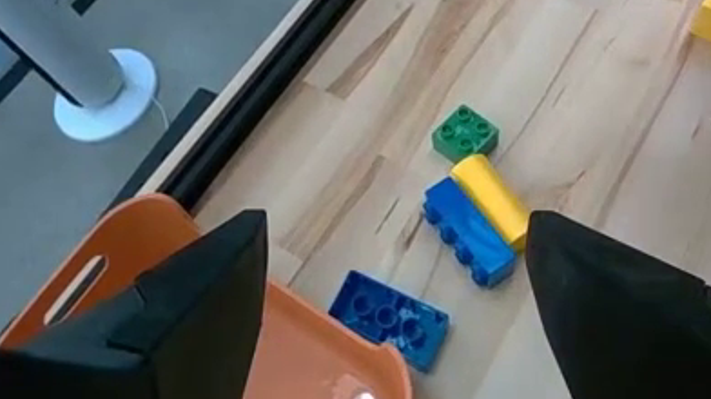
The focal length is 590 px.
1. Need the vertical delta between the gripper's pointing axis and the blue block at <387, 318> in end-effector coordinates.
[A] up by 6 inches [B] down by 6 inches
B
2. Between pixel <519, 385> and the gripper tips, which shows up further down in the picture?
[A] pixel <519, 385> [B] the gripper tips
A
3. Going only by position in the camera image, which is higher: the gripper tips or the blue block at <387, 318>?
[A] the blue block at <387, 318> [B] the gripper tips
B
